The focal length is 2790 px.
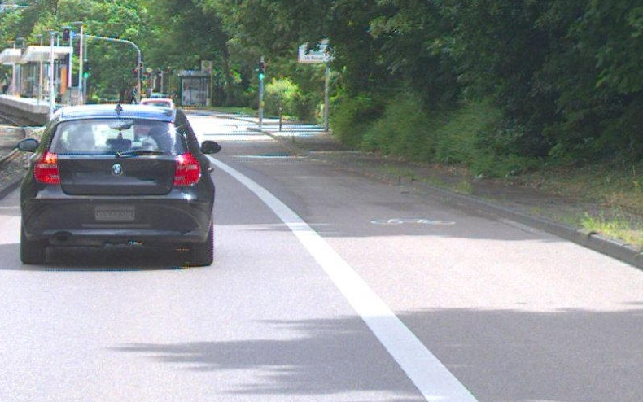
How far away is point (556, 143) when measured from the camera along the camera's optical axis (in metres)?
47.6

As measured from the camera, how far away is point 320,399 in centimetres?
1429

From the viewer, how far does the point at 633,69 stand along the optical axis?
130 ft

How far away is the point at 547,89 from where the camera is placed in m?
47.9

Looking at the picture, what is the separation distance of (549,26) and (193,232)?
2629 cm

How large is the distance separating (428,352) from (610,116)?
29.2 metres

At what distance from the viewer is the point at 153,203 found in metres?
23.5

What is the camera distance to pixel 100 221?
23373mm

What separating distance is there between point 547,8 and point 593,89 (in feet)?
20.0

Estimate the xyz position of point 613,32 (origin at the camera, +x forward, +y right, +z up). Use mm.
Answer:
(39342, 4108, 2350)

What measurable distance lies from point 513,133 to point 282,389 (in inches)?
1355

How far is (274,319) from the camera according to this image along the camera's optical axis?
63.8 feet

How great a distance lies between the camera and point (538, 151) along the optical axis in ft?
156

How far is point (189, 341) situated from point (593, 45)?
27.8 m

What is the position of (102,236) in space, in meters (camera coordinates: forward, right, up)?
(23.49, -1.85, -0.30)

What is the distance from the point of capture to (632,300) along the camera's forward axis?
70.2 feet

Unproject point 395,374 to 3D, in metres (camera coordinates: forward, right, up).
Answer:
(15.55, 0.41, -0.96)
